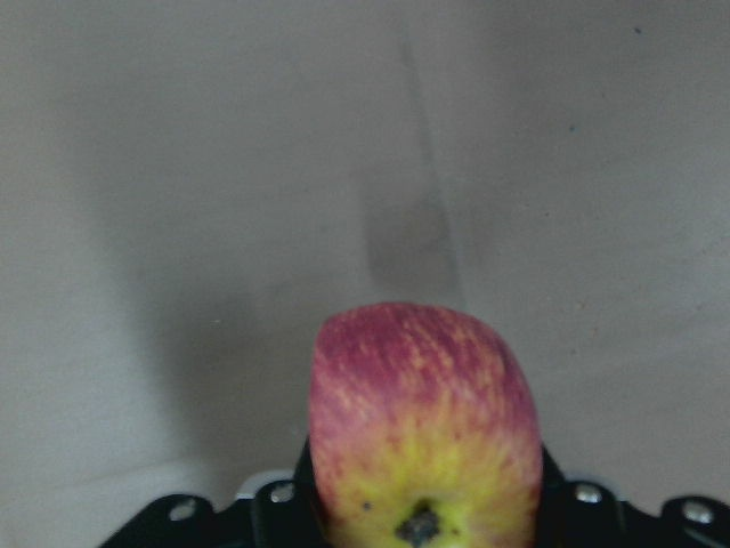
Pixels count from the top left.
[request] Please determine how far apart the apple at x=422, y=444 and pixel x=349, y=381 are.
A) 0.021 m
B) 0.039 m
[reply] A)
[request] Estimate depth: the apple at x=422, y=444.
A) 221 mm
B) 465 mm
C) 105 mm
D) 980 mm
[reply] C)
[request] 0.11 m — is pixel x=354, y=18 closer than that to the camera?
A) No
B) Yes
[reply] A)
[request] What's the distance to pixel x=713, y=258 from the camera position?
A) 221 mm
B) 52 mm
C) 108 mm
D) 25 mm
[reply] A)
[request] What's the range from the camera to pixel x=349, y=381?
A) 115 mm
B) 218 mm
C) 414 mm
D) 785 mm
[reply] A)
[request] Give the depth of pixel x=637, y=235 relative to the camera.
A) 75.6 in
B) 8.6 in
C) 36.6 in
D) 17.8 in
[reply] B)
